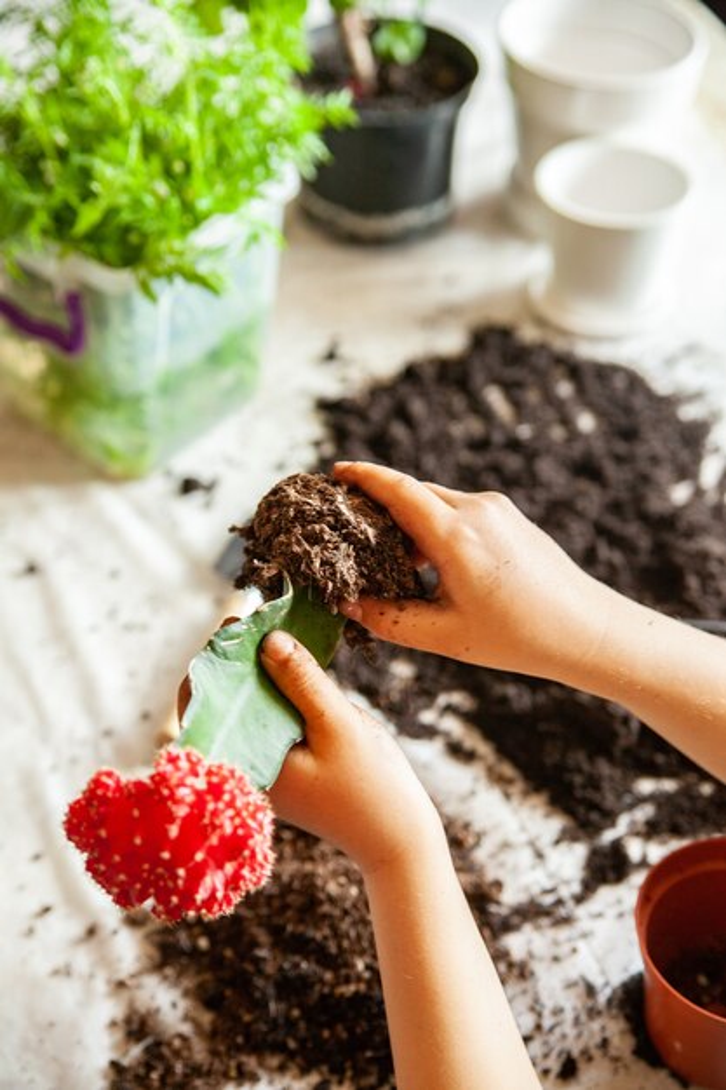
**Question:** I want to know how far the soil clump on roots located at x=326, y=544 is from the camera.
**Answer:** about 78.5cm

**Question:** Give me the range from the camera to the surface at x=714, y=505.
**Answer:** about 106.5cm

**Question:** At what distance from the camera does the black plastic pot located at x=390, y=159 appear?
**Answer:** about 118.2cm

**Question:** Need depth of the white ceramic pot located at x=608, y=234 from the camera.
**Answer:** about 112.3cm

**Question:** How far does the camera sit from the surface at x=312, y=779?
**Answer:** about 76.3cm

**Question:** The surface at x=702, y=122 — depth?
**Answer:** about 132.3cm

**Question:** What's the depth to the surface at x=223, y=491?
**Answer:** about 107.3cm

